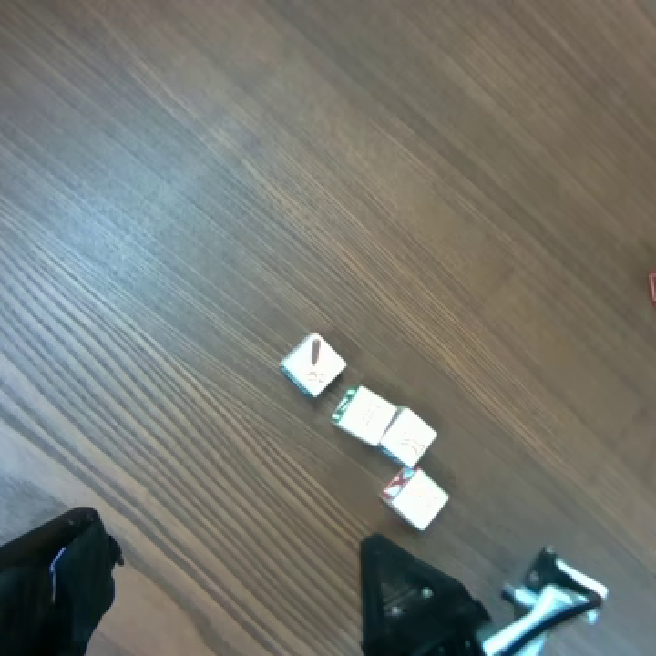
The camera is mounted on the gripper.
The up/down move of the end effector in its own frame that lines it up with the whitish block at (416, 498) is 8.0 inches down.
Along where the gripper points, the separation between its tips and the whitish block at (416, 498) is 9.3 inches.
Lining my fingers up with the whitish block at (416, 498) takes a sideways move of 0.5 inches to the right.
